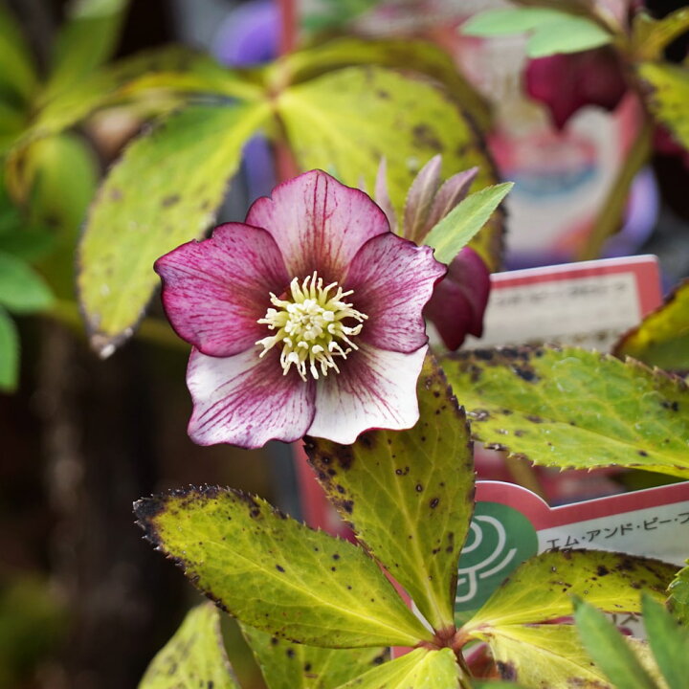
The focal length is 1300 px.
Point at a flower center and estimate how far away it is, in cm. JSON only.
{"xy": [312, 326], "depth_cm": 30.6}
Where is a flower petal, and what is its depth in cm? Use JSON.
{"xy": [319, 224], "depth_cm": 30.5}
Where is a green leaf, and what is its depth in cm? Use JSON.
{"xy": [279, 570], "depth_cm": 29.3}
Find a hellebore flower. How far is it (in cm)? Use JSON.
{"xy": [301, 317], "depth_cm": 30.6}
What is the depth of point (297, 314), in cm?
30.7
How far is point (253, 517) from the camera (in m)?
0.295
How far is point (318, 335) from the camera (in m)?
0.308
